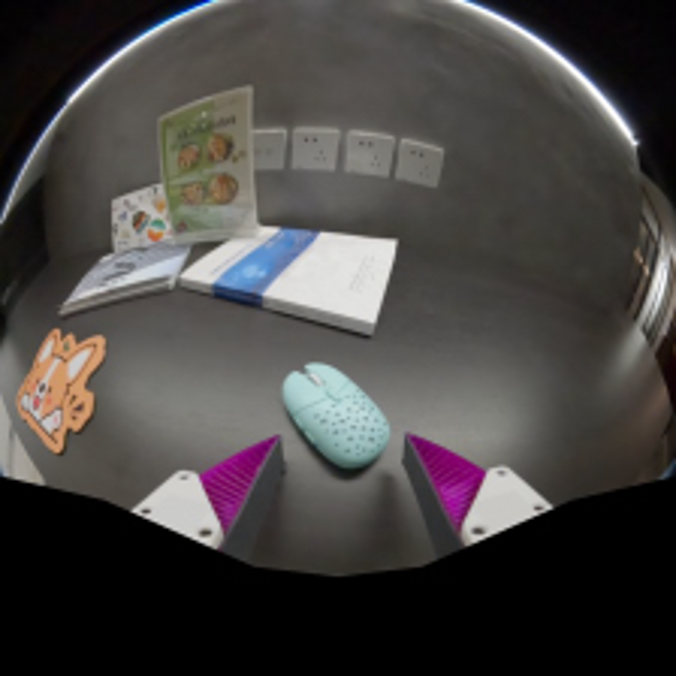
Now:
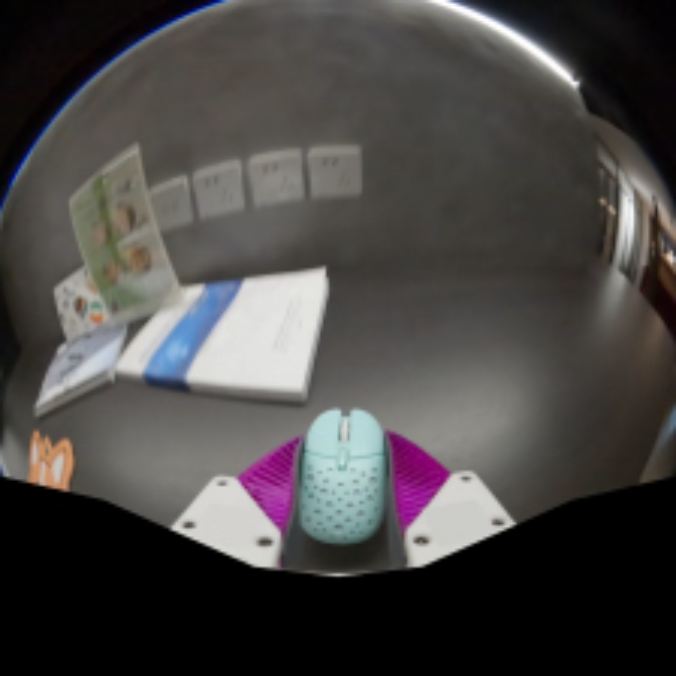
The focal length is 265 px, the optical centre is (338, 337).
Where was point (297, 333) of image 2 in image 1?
[370, 282]
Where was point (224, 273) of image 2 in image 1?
[300, 222]
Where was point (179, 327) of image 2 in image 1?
[255, 254]
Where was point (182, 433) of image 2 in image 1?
[249, 340]
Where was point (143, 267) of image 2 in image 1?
[226, 195]
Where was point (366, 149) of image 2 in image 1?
[448, 152]
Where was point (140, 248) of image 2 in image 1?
[228, 178]
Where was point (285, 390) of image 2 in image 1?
[359, 321]
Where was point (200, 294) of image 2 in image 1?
[276, 233]
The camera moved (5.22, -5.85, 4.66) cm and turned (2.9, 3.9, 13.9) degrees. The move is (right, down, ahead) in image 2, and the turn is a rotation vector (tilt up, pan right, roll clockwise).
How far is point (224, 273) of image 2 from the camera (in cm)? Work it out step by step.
In image 1: (300, 222)
Lens distortion: too large to triangulate
Depth: about 47.0 cm
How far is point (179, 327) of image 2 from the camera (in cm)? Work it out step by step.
In image 1: (255, 254)
Lens distortion: too large to triangulate
Depth: about 34.2 cm
